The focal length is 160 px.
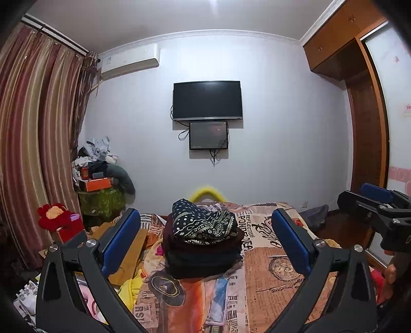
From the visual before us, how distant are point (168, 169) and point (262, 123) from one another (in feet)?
3.757

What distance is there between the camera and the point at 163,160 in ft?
5.555

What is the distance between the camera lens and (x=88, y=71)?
139.9 centimetres

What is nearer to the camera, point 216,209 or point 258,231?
point 258,231

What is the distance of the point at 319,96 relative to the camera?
4.983 ft

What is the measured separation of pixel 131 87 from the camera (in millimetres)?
1617

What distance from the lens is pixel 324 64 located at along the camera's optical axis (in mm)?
1232

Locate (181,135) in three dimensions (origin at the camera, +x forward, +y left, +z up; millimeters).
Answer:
(1656, 264, 316)

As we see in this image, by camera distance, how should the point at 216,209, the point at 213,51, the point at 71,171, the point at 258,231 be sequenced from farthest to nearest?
the point at 213,51 > the point at 71,171 > the point at 216,209 > the point at 258,231

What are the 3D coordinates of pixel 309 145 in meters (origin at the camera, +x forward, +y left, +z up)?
(1.596, -1.242, 0.231)

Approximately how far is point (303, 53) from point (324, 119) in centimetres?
98.3

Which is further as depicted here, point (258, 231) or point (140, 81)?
point (140, 81)

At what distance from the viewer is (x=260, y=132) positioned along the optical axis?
5.286 ft

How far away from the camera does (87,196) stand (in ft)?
4.249

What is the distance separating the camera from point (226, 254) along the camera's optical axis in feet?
1.483

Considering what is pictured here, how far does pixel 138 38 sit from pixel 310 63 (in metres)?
2.311

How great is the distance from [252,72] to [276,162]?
108.0cm
